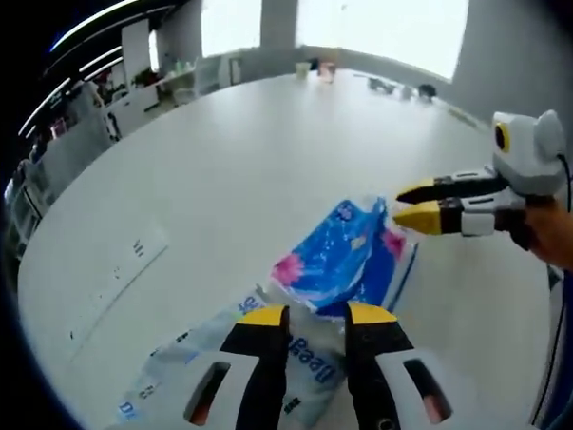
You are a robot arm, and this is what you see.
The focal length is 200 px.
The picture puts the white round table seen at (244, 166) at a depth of 30.8 cm.
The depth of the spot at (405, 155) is 33.3 cm.
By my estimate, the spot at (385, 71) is 139.4 cm from the camera.
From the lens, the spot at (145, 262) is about 19.7 cm away.
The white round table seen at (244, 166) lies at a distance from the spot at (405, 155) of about 29.9 cm.
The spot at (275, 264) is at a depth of 18.2 cm.
